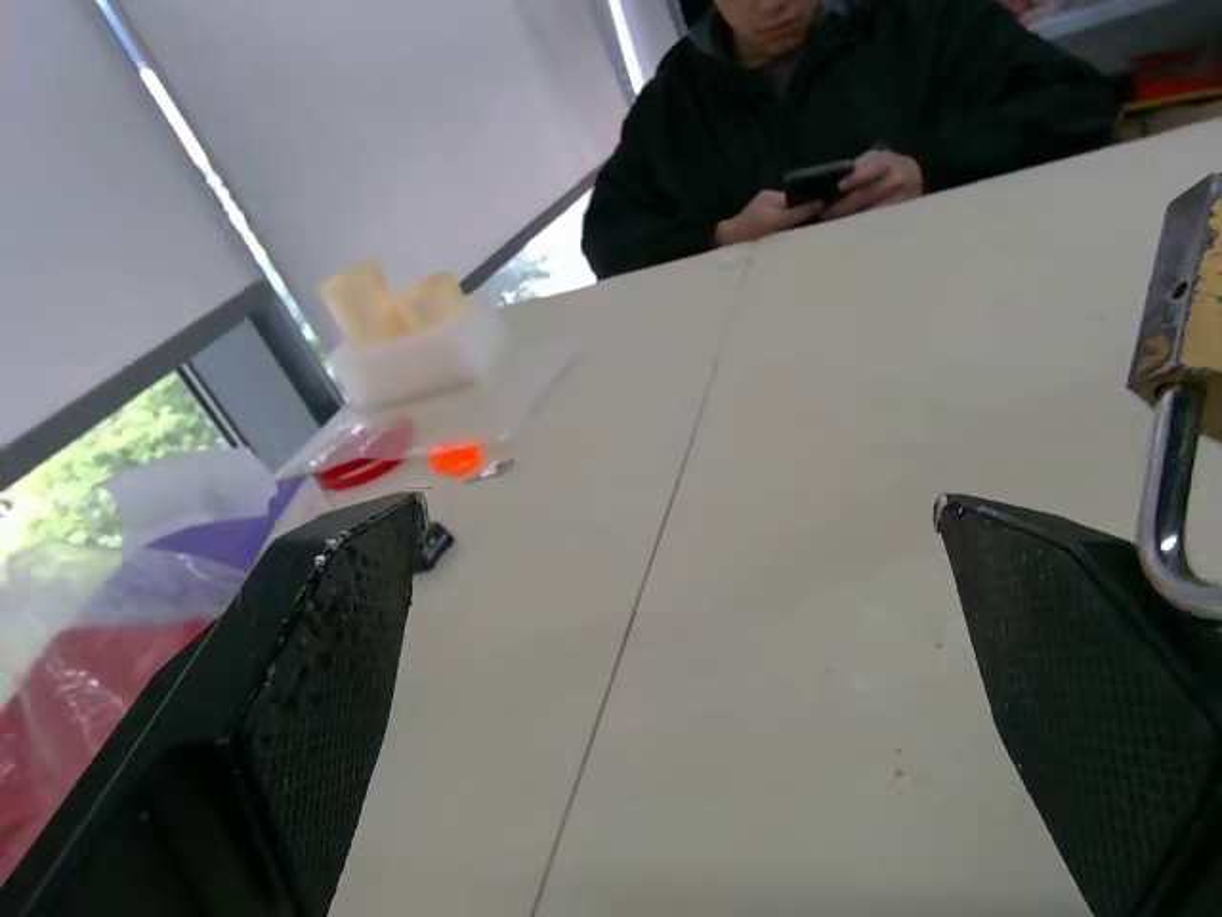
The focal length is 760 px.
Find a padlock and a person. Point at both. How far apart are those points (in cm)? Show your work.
Padlock: at (1184, 287), depth ≈ 7.2 cm
Person: at (860, 96), depth ≈ 89.9 cm
Gap across the image ≈ 49.3 cm
Depth gap = 89.9 − 7.2 = 82.7 cm
Total distance = √(gap across the image² + depth gap²) = √(49.3² + 82.7²) = 96.3 cm
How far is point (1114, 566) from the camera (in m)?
0.068
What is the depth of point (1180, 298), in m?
0.071
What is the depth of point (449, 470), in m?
0.488
